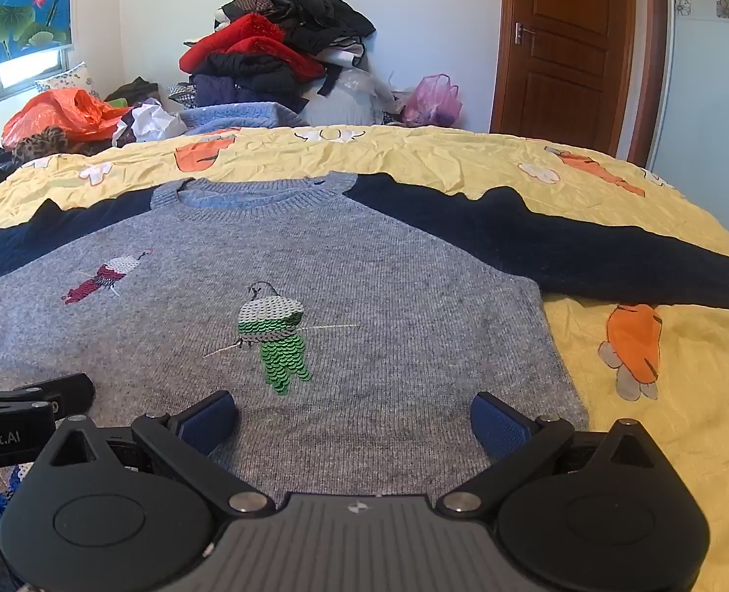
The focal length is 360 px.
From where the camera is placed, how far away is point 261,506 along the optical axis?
53 mm

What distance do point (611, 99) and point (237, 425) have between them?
2564mm

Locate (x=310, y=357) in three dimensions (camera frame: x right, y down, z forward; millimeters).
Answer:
(-23, 26, 153)

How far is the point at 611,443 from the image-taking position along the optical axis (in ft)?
0.224

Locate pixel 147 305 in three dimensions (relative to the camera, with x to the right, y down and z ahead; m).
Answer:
(-0.121, 0.004, 0.178)

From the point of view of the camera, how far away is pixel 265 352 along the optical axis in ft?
0.506

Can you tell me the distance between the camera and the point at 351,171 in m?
0.355

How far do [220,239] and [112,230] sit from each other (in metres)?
0.121

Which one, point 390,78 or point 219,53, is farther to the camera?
point 390,78

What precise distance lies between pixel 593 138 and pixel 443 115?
3.483 ft

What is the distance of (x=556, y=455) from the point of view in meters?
0.071

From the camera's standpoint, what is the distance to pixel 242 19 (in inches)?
46.11

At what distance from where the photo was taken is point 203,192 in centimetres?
30.1

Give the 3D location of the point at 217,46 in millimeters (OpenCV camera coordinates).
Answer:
(-648, -1135, 1260)

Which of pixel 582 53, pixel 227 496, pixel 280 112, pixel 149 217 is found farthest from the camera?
pixel 582 53

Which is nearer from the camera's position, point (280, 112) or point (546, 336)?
point (546, 336)

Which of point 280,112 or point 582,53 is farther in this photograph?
point 582,53

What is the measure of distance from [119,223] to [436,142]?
0.390 metres

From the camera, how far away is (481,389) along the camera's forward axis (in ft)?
0.456

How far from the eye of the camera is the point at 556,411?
0.408 feet

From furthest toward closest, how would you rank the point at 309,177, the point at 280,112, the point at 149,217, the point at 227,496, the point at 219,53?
the point at 219,53
the point at 280,112
the point at 309,177
the point at 149,217
the point at 227,496

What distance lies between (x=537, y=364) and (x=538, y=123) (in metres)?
2.266

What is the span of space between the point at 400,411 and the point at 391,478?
2.8 centimetres
